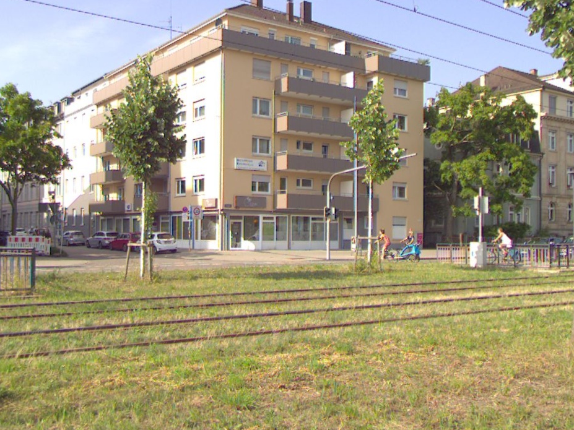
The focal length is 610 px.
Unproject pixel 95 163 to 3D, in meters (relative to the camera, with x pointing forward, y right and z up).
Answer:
(61.33, -19.87, 5.12)

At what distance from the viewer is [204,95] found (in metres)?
44.9

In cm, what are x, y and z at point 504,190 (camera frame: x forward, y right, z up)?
(5488, 1821, 196)

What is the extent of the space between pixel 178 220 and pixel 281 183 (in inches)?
357

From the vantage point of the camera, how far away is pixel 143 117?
15767mm

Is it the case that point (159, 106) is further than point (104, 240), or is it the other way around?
point (104, 240)

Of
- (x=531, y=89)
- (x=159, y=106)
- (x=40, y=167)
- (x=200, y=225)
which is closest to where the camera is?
(x=159, y=106)

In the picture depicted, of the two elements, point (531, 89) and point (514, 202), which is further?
point (531, 89)

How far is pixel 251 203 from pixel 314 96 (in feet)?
33.9

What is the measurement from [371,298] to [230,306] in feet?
11.1

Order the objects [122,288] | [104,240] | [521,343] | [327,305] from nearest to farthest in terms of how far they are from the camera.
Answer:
[521,343]
[327,305]
[122,288]
[104,240]

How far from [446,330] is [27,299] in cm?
721

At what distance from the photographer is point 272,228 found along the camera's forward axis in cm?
4645

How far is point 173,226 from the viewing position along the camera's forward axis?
48.6m

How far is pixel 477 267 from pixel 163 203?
101 feet

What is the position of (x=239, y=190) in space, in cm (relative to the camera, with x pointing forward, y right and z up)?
(4429, -356, 175)

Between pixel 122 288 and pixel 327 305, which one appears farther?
pixel 122 288

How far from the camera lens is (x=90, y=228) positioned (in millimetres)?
62087

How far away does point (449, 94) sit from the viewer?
51.7 metres

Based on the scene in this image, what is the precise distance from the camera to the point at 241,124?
44.4 meters

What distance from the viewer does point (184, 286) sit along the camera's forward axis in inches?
558

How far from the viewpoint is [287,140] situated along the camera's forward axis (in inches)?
1855

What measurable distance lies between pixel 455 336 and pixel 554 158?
68168 millimetres
